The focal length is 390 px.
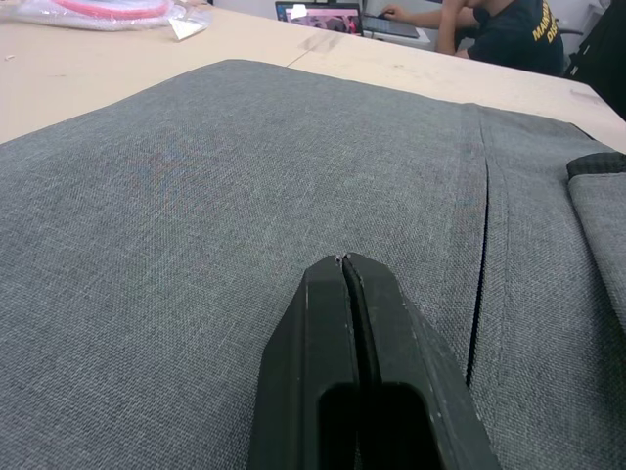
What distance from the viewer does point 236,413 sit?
8.0cm

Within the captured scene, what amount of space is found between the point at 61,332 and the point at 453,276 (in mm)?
104

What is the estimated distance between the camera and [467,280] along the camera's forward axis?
10.8 cm

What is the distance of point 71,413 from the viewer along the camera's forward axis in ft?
0.26

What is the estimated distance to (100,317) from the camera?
0.10 metres

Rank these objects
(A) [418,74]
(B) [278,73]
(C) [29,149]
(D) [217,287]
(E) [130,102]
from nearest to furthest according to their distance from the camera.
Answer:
(D) [217,287] → (C) [29,149] → (E) [130,102] → (B) [278,73] → (A) [418,74]

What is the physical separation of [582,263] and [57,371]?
0.15m

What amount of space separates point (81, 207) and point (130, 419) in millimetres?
78

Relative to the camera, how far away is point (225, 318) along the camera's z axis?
9.6 cm

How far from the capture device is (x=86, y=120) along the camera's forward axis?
0.544 ft

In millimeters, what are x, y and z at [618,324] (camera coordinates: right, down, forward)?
(84, 25, 103)

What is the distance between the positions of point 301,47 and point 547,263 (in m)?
0.46

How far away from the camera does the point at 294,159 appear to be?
16.0cm

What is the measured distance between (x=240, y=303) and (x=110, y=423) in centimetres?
3.8

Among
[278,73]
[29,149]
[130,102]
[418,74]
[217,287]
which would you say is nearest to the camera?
[217,287]

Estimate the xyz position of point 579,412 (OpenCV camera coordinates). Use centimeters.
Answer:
(5.9, 4.0, 8.3)

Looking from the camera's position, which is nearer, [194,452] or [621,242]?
[194,452]

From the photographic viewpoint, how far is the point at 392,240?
0.399 ft

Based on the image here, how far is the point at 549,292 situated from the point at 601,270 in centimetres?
2.3

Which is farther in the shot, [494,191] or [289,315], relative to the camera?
[494,191]

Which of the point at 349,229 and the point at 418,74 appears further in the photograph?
the point at 418,74

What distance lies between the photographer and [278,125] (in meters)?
0.19

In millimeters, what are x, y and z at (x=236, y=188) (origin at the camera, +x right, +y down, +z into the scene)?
(-27, -16, 139)
